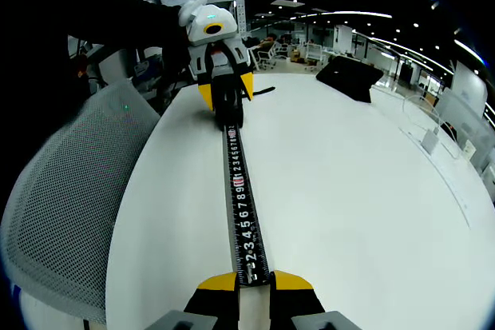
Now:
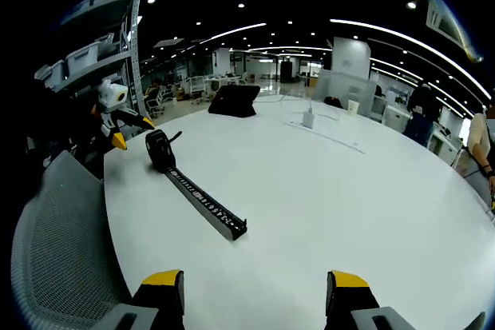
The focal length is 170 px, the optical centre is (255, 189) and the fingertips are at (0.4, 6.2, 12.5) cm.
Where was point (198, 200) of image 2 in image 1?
[232, 188]
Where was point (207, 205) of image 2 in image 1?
[238, 200]
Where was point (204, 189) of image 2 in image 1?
[251, 175]
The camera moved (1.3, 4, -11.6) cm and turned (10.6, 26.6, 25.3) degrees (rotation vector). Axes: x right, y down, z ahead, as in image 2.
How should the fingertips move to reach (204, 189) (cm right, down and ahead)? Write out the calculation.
Same point in image 1: (251, 175)
Lens distortion: small
With the camera's turn undone = (251, 175) rotated by (-10.6, -26.6, -25.3) degrees = (168, 229)
Parallax in y = 229 − 189 = 40 px
Pixels from centre = 229 − 189 = 40 px
Depth = (focal length × move down − pixels from centre × move ahead) / parallax = (170 × 4 − 40 × (-11.6)) / 40 = (680 − (-464)) / 40 = 1144 / 40 = 28.6 cm
Right of the camera ≈ -8.9 cm
Down from the camera ≈ 0.1 cm
From the fingertips = (right, down, depth) − fingertips = (-8.9, 0.1, 28.6) − (0.4, 6.2, 12.5) = (-9.3, -6.1, 16.1) cm
Is that point where the fingertips would close? no
